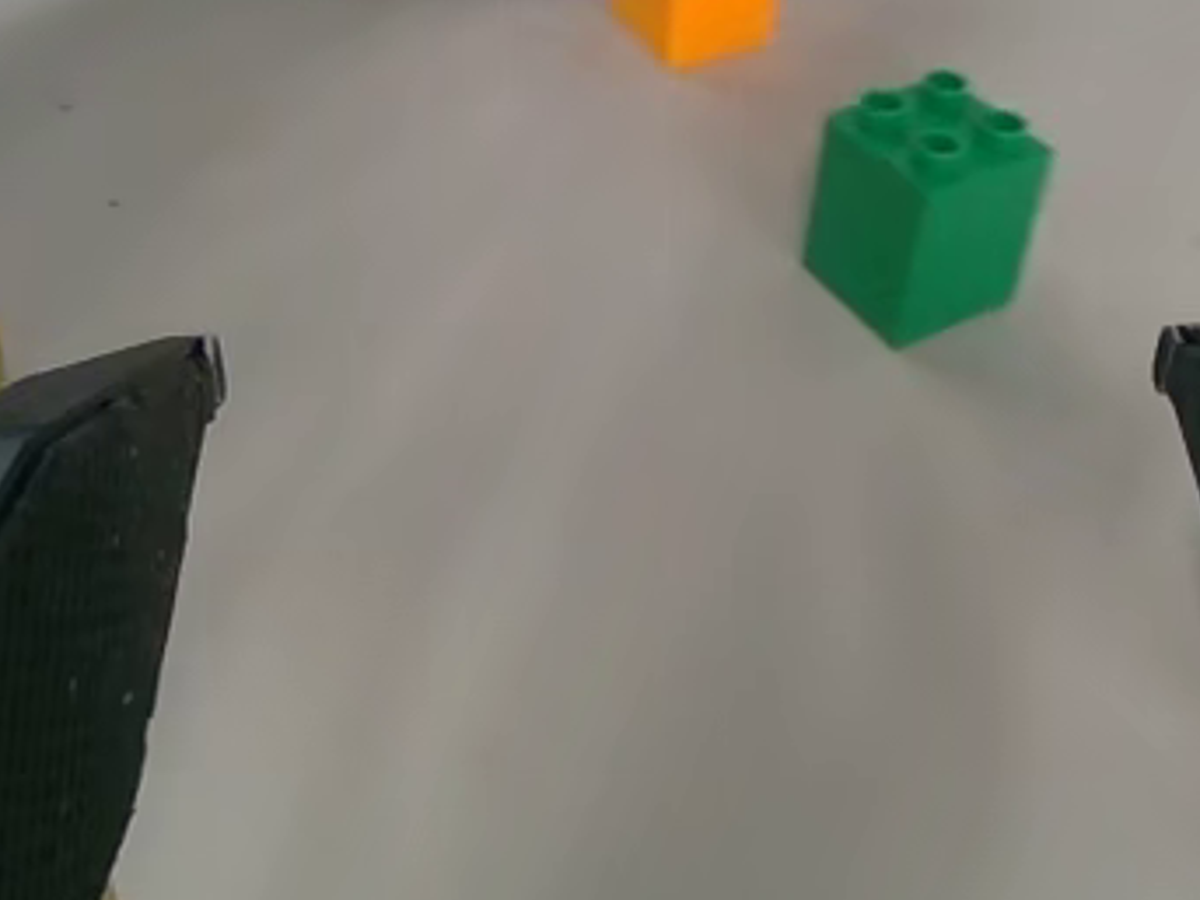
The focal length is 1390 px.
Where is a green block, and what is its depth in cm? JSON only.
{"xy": [928, 173], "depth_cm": 25.4}
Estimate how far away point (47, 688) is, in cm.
7.1
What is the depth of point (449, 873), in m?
0.187
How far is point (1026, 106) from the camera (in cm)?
34.2
